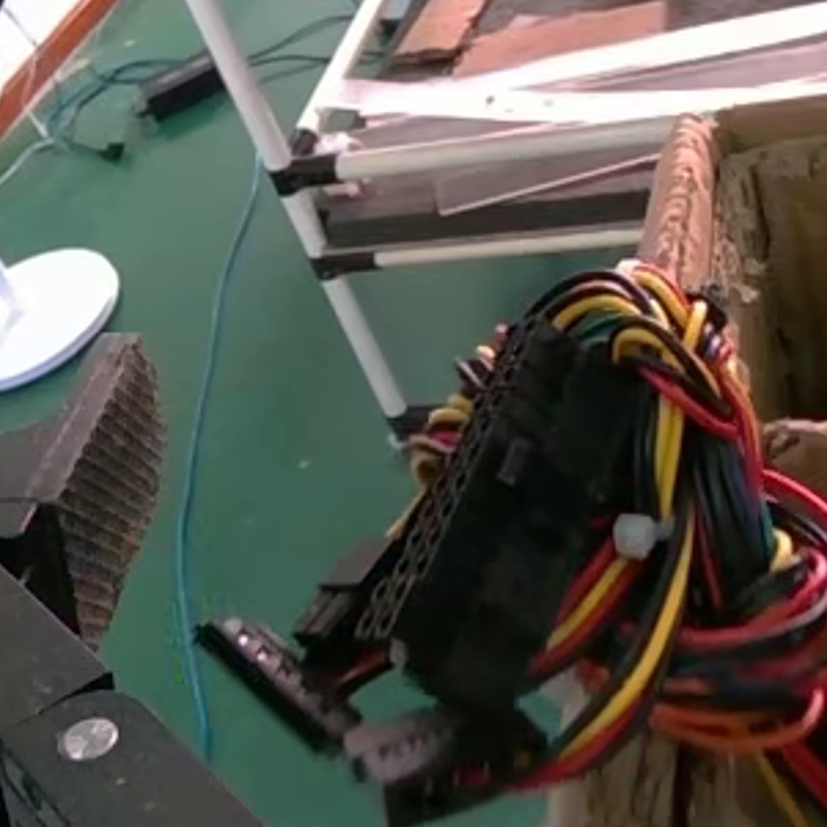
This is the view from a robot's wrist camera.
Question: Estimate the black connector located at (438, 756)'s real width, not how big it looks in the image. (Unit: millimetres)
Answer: 13 mm

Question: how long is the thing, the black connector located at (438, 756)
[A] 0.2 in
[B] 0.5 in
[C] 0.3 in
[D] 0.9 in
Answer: [D]

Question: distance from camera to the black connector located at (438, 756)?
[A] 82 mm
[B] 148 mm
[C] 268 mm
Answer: [B]

